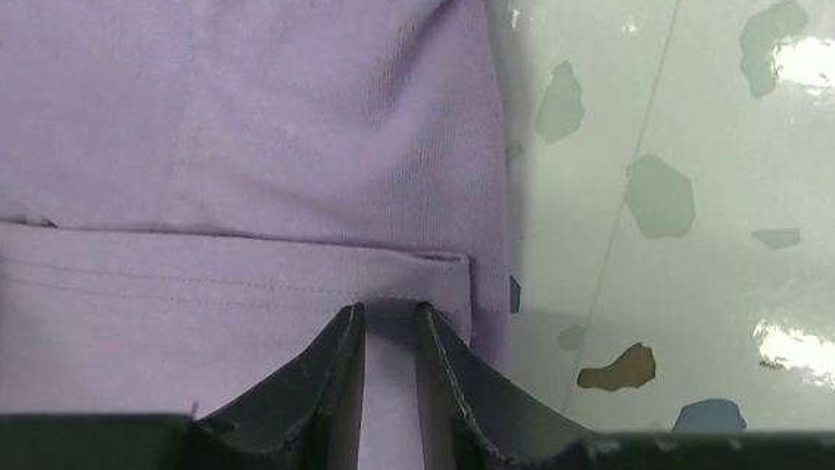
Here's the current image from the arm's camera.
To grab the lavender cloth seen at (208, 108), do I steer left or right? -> Left
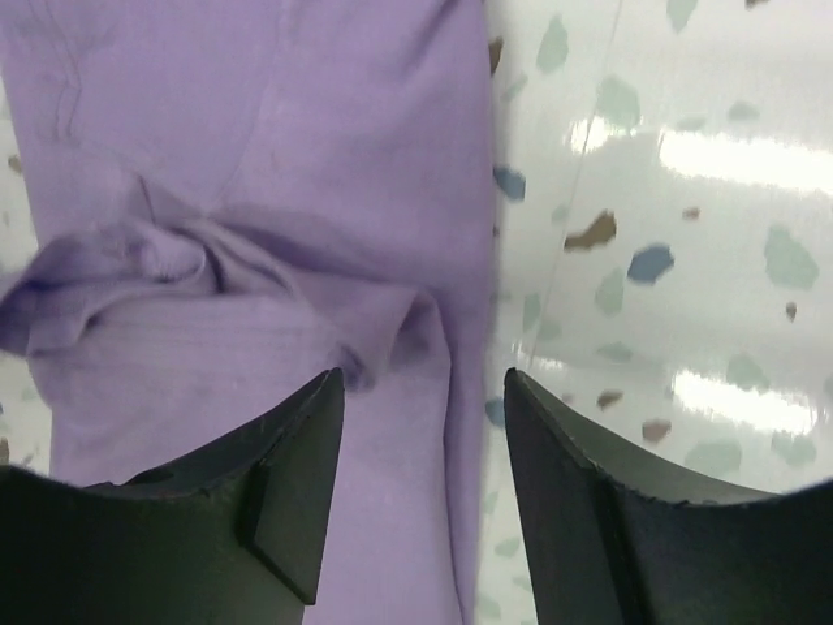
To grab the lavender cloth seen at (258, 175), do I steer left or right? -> Left
